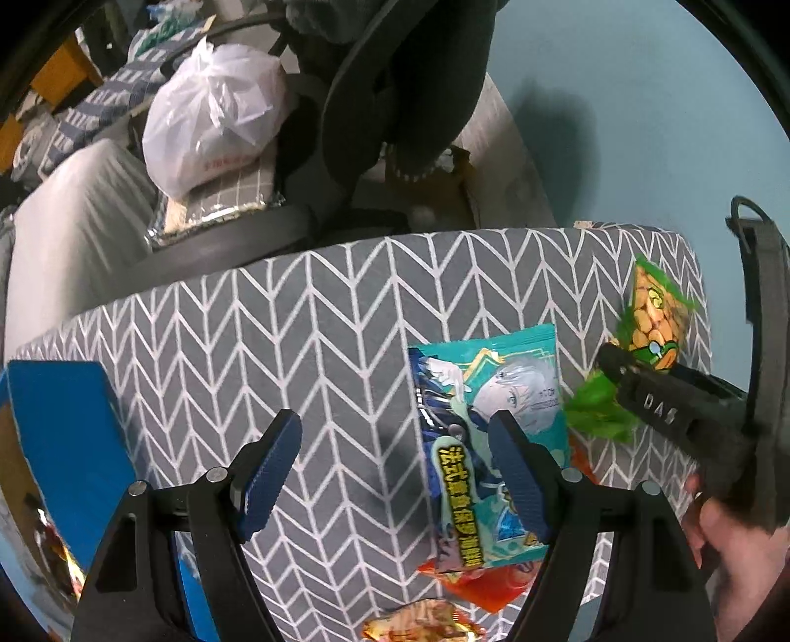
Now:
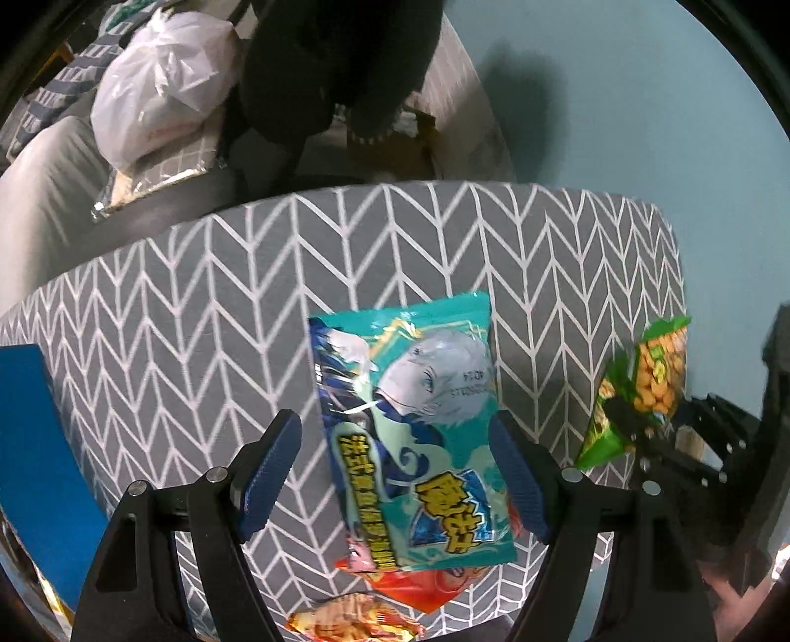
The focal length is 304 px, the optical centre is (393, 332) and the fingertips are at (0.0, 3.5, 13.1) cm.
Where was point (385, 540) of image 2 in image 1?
[474, 537]
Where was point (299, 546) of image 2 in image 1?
[380, 556]
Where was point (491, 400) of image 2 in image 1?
[560, 413]
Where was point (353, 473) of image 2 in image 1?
[449, 480]
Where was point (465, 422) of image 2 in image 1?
[541, 432]
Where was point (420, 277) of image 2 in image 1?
[499, 313]
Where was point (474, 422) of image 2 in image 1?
[549, 431]
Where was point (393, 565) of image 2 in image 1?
[478, 561]
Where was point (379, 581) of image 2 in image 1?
[456, 582]
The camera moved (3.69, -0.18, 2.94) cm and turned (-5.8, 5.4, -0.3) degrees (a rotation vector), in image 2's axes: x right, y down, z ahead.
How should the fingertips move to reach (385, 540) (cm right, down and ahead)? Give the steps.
Same point in image 1: (474, 537)
Lens distortion: too large to triangulate
Depth by eye ≈ 13.1 cm
Right of the camera ≈ -0.4 cm
Down from the camera ≈ 10.8 cm
Offset = (right, down, depth) - fingertips = (-0.4, 10.8, 13.1) - (0.0, 3.5, 13.1) = (-0.4, 7.3, 0.0) cm
If I closed now, would that point be between the fingertips? no
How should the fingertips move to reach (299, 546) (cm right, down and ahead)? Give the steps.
Same point in image 1: (380, 556)
Lens distortion: too large to triangulate
Depth by eye ≈ 16.2 cm
Right of the camera ≈ -6.4 cm
Down from the camera ≈ 14.6 cm
Offset = (right, down, depth) - fingertips = (-6.4, 14.6, 16.2) - (0.0, 3.5, 13.1) = (-6.4, 11.1, 3.1) cm
If I closed now, would that point be between the fingertips? no
